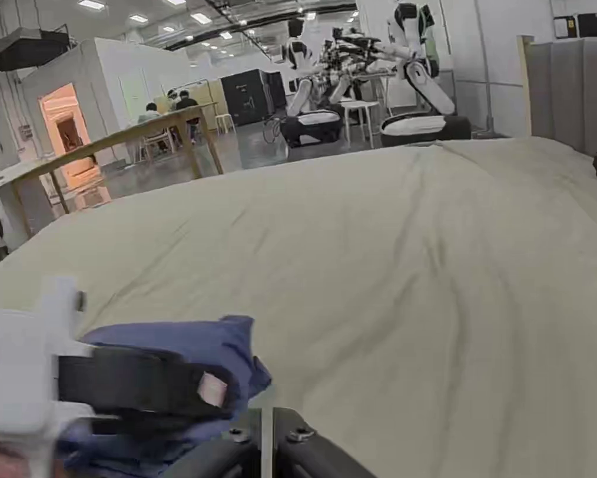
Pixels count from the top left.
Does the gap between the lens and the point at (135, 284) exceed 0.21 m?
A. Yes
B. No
A
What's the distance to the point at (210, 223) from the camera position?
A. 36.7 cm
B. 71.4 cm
B
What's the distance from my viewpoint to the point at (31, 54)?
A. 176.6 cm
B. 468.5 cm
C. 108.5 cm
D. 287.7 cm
B
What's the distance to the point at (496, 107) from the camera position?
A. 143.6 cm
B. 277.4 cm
B
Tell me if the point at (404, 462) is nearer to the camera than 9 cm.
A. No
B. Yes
A
